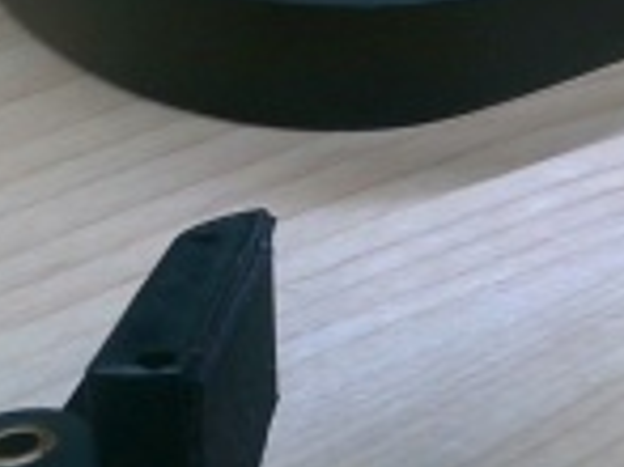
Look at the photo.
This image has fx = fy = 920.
Find the distance between the spot at pixel column 452, row 227 and the camera. A rough figure will do.
152 millimeters
Could you estimate how far the spot at pixel column 188, row 40 is from the camera? A rough figure will do.
148 millimeters
Range to the spot at pixel column 176, row 354? A rough figure will do.
72 millimeters
From this vantage point, how far off is the spot at pixel column 324, row 137? A rough figure will do.
161 millimeters
